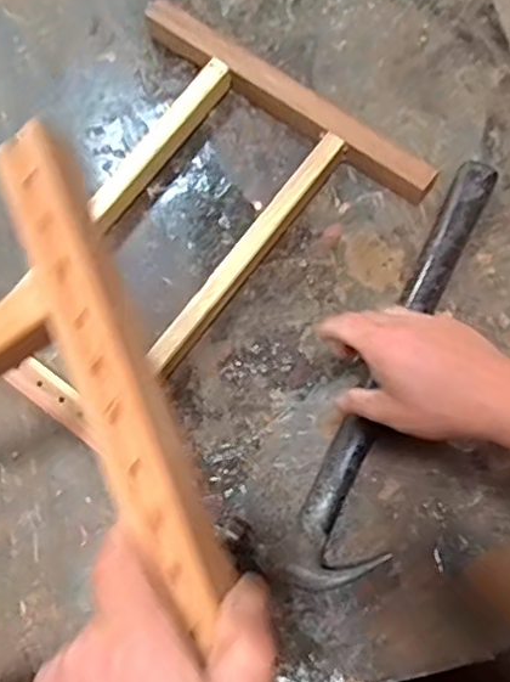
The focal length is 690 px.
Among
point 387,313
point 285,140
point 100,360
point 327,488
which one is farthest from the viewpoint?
point 285,140

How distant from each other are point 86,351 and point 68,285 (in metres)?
0.031

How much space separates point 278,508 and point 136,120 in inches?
15.78

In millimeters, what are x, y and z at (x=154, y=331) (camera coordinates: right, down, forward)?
(-92, -6, 633)

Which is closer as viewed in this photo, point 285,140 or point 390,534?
point 390,534

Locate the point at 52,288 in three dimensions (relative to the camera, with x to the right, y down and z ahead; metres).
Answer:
(-0.091, -0.022, 0.312)

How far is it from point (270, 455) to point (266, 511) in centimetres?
5.0

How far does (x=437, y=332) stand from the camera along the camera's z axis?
45.9cm

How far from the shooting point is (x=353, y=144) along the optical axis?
2.140ft

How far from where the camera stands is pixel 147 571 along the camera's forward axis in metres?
0.270

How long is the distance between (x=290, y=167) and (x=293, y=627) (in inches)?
16.58

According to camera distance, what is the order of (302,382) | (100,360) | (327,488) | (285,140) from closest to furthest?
(100,360) < (327,488) < (302,382) < (285,140)

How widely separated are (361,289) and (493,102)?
0.754 ft

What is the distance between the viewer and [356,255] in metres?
0.650

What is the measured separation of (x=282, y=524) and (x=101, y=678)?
33.6 cm

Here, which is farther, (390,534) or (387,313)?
(390,534)

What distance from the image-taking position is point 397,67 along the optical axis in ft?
2.300

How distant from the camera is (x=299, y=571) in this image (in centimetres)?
54.4

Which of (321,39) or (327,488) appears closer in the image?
(327,488)

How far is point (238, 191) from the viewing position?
680 mm

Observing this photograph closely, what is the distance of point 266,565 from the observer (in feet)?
1.797

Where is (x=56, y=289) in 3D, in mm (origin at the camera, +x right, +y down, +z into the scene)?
(-89, -21, 312)

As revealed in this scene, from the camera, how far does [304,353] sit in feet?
2.043
